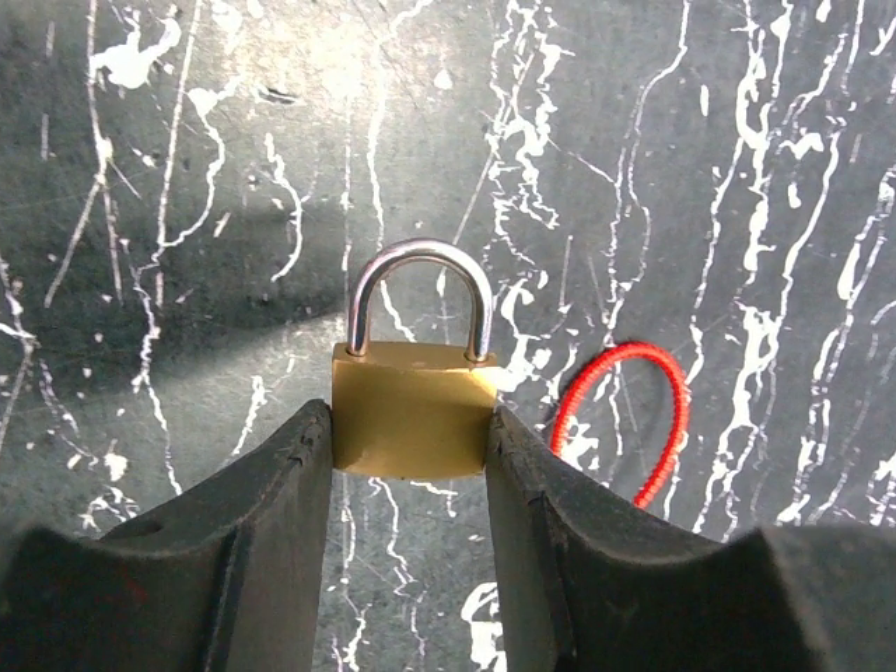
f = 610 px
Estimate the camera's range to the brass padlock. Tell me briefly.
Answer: Looks like 0.13 m.
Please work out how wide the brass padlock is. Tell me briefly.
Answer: Somewhere near 0.04 m.
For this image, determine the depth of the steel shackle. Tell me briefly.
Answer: Somewhere near 0.12 m.
